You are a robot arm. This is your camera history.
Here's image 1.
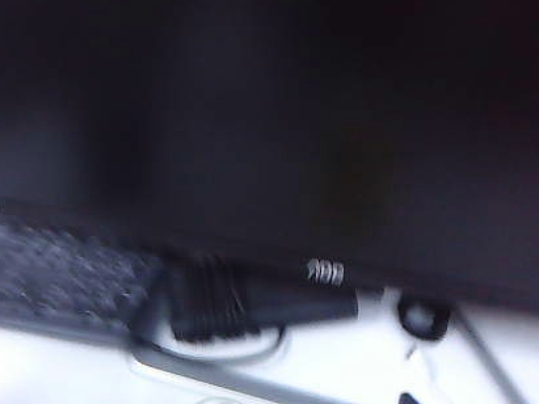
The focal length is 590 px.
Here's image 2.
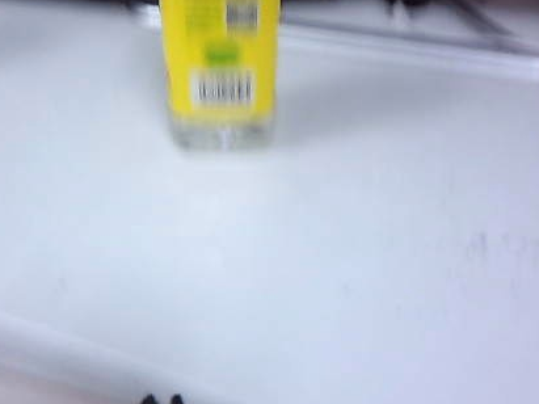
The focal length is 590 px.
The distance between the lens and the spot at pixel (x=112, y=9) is 48 centimetres.
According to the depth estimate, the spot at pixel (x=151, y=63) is 40 centimetres from the camera.
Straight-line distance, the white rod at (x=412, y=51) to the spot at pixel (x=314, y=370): 29 centimetres.
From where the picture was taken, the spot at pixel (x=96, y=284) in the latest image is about 23 centimetres away.
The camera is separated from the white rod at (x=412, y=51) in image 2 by 42 centimetres.
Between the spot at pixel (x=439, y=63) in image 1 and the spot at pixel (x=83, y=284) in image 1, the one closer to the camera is the spot at pixel (x=439, y=63) in image 1.
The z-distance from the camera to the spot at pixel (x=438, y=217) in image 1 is 36 centimetres.
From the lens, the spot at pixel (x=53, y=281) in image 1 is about 49 centimetres away.
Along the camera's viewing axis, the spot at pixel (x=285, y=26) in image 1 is 31 centimetres out.
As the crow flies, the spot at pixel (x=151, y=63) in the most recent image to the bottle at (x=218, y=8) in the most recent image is 14 centimetres.
